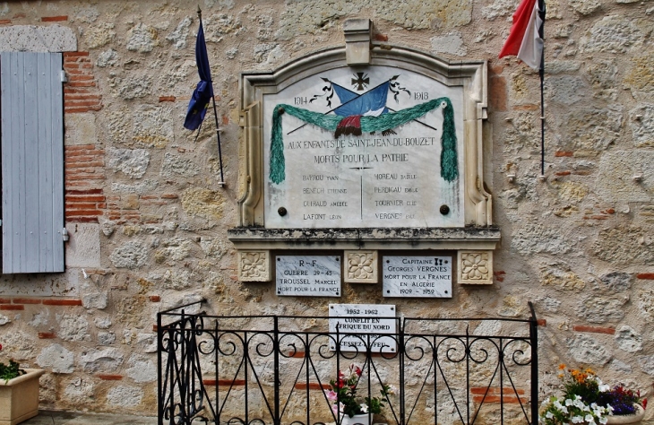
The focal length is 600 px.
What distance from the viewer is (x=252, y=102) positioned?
507 cm

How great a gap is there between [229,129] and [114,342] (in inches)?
82.3

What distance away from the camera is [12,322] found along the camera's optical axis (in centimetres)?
536

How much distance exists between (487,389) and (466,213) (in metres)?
1.32

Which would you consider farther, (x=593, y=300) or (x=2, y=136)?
(x=2, y=136)

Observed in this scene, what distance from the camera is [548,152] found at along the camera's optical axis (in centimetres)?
460

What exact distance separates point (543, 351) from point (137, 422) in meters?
3.29

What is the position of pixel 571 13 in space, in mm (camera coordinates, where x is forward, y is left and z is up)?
(4582, -1857, 1516)

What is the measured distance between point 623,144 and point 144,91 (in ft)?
12.8

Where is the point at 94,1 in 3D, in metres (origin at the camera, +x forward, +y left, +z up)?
(5.35, 2.07, 1.87)

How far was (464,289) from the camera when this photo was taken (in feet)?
15.4

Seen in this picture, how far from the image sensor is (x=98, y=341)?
5230mm

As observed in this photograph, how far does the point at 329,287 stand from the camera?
4.87 m

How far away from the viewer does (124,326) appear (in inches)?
204

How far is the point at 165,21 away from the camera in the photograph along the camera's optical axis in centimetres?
523

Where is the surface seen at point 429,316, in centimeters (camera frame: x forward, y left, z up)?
(474, -81, -81)

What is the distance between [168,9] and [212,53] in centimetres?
57

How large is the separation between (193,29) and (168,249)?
6.26 ft

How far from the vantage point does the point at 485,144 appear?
4.69 metres
